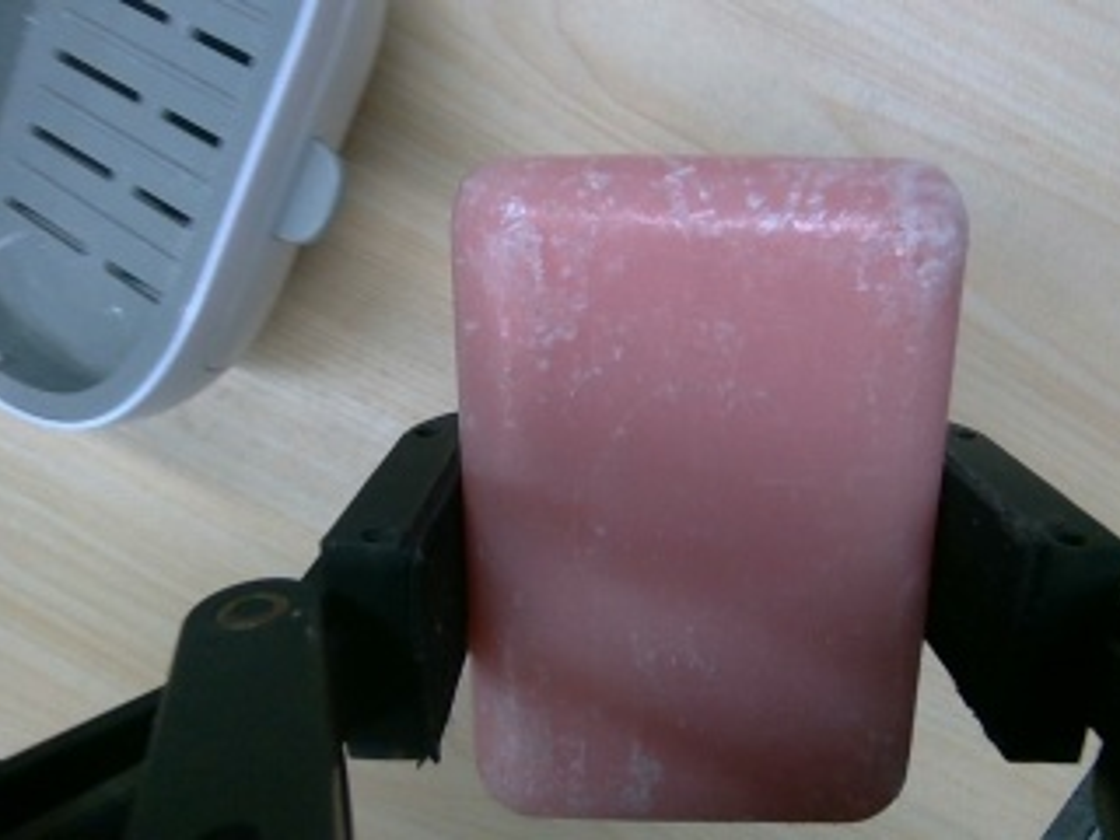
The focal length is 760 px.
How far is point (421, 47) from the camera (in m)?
0.179
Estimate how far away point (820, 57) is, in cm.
17.4
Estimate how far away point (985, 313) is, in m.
0.181
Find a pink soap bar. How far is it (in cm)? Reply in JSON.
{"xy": [708, 302], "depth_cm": 6.4}
